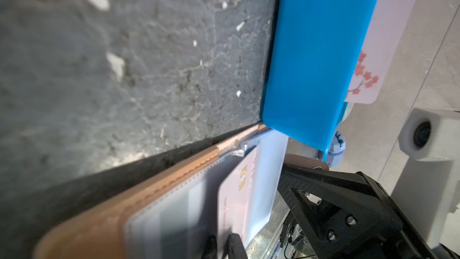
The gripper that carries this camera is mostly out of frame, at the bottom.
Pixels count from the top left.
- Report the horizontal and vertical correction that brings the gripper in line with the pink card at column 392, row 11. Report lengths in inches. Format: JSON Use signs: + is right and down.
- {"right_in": 2.9, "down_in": -4.1}
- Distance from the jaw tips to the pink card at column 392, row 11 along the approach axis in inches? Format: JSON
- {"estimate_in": 1.2}
